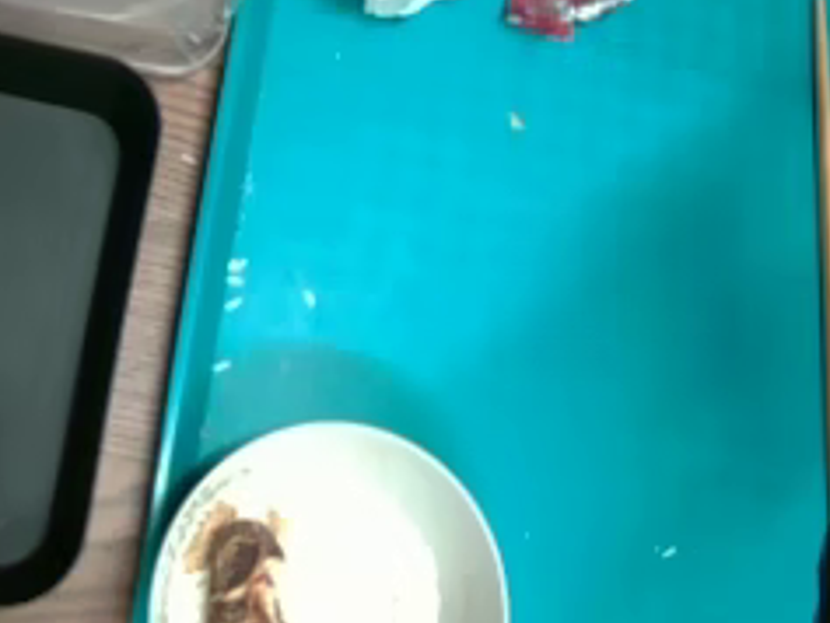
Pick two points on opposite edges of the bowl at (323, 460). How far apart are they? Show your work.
Real size ≈ 12.3 cm
Edges: (152, 596), (506, 596)
Apparent size = 506 - 152 = 354 px
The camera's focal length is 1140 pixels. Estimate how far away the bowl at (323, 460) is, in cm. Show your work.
Distance from the camera = focal length · real size / apparent size = 1140 · 12.3 / 354 = 39.6 cm
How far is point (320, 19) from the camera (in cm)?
47.1
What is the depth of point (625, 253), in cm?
47.6
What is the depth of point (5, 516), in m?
0.392
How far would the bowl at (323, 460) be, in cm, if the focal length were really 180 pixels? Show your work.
Distance from the camera = focal length · real size / apparent size = 180 · 12.3 / 354 = 6.3 cm
